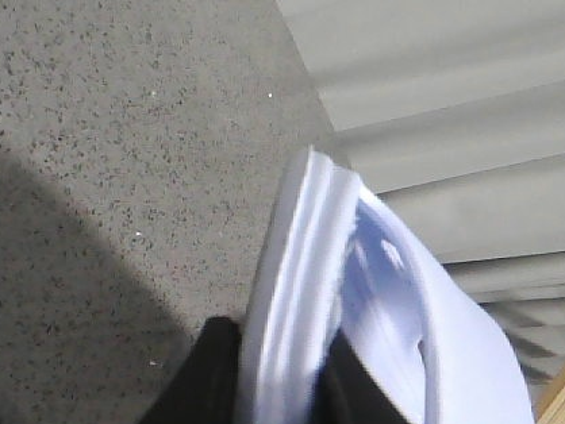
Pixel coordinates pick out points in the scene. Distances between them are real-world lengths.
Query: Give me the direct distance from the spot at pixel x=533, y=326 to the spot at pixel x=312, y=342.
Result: 112.7 cm
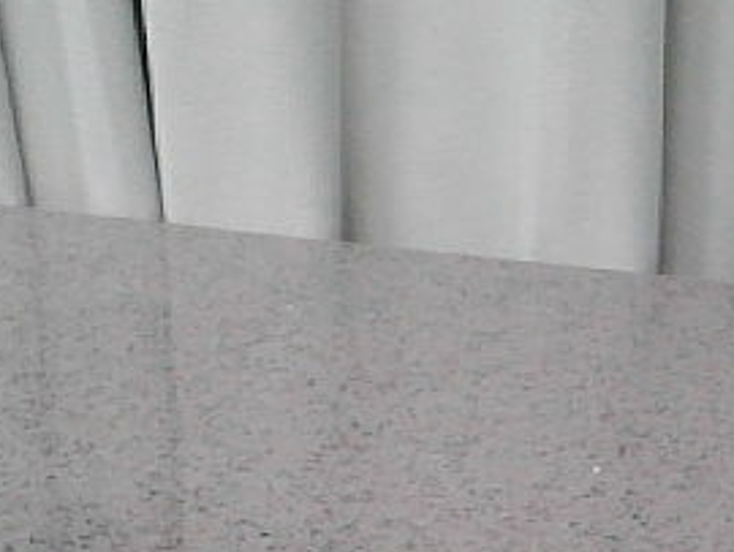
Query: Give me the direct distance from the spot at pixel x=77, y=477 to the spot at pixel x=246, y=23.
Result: 28.1 cm
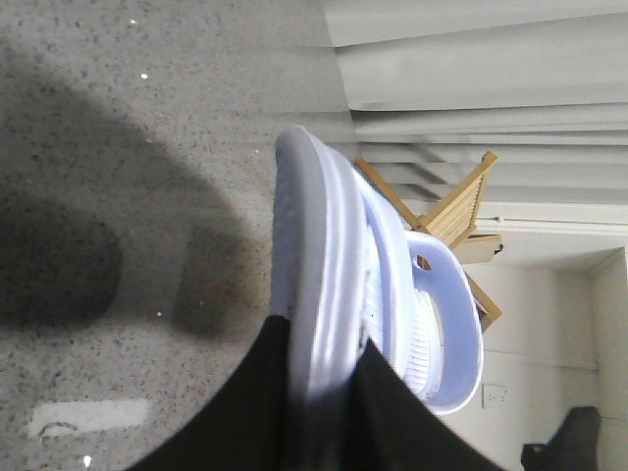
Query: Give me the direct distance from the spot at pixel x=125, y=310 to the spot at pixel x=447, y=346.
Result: 16.9 cm
